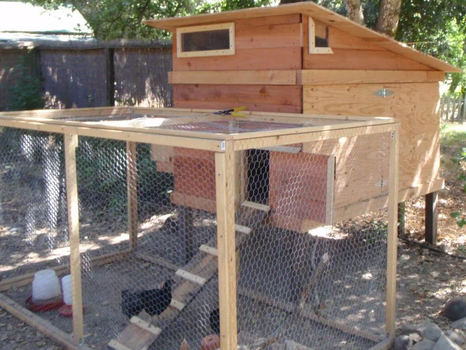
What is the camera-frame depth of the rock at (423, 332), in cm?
350.0
